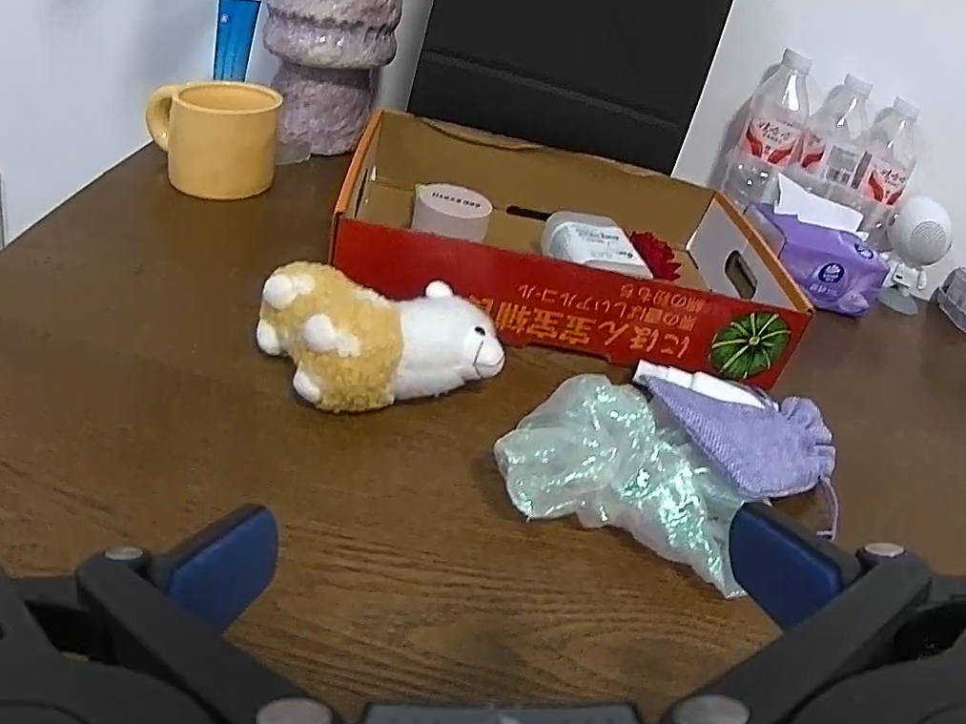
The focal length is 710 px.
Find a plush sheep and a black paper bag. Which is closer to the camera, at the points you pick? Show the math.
Plush sheep: pixel (365, 350), depth ≈ 34.4 cm
Black paper bag: pixel (583, 6), depth ≈ 57.1 cm
Compare the depths: 34.4 < 57.1
Answer: plush sheep
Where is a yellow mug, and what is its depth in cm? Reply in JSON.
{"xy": [216, 131], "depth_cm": 50.9}
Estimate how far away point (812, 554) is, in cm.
10.5
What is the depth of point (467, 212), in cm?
50.1
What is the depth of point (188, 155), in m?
0.519
